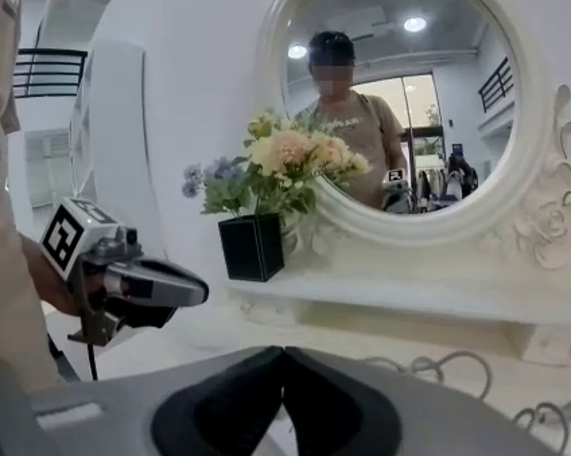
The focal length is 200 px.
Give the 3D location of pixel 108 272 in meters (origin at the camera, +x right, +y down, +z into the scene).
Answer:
(-0.182, 0.042, 0.165)

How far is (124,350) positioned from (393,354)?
0.510 meters

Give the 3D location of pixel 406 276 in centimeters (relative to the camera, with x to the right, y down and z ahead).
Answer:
(21.9, 8.5, 32.9)

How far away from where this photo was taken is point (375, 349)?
26.8 centimetres

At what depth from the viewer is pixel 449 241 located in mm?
283

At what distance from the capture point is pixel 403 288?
285mm

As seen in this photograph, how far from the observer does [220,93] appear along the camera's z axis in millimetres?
530

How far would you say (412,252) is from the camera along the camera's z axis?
32.0cm

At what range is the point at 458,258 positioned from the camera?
0.909ft

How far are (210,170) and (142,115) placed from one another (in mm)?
797

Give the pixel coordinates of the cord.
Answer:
(489, 374)

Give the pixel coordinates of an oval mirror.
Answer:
(397, 92)

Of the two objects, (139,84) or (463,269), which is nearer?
(463,269)

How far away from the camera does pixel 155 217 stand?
2.989ft

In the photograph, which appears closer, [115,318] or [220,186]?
[115,318]

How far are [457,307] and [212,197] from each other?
0.486 m

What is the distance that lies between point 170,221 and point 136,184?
0.260 m

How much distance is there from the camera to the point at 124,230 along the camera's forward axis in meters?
0.208

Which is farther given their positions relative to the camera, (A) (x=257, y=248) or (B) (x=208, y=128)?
(B) (x=208, y=128)
